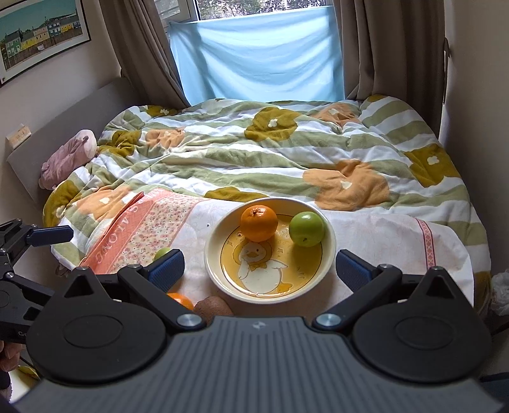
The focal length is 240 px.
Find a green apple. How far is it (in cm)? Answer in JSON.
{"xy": [306, 229], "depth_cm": 34.3}
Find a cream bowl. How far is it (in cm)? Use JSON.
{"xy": [329, 251], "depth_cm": 32.5}
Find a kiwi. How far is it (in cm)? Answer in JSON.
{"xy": [212, 308], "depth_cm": 28.1}
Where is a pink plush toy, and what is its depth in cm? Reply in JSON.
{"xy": [68, 156], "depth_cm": 95.0}
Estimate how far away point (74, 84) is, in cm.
110.4
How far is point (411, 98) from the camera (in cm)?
105.8
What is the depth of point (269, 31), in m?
1.238
